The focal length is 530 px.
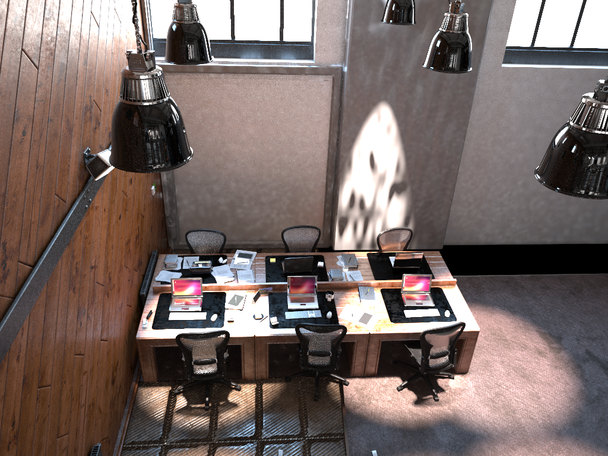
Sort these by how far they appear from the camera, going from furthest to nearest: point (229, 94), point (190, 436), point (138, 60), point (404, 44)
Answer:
point (229, 94), point (404, 44), point (190, 436), point (138, 60)

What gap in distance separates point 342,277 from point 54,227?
4012mm

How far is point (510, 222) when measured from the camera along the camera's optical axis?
9299mm

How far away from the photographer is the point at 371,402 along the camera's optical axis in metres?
6.33

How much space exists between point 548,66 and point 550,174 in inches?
234

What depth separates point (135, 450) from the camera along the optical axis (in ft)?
18.6

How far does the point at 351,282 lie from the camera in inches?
275

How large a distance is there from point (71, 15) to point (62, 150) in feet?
3.87

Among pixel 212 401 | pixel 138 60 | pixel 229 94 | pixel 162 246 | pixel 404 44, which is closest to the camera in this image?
pixel 138 60

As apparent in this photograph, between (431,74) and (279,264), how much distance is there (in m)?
3.45

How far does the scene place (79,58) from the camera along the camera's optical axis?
4.57 meters

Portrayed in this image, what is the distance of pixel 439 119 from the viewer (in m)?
7.84

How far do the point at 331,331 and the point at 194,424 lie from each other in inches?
74.4

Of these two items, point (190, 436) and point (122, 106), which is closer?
point (122, 106)

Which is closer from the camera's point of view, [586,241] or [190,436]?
[190,436]

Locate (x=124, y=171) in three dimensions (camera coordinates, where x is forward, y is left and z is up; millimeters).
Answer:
(6079, 2067, 648)

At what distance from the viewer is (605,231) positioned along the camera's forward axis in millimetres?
9562

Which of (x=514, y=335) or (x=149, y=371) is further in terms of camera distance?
(x=514, y=335)

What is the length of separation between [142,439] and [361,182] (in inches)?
188

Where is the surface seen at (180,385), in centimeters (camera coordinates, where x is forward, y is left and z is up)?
(645, 152, -193)

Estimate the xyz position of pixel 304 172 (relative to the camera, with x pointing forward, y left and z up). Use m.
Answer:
(8.49, 0.00, 0.90)

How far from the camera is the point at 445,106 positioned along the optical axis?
774 cm

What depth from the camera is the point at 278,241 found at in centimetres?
911
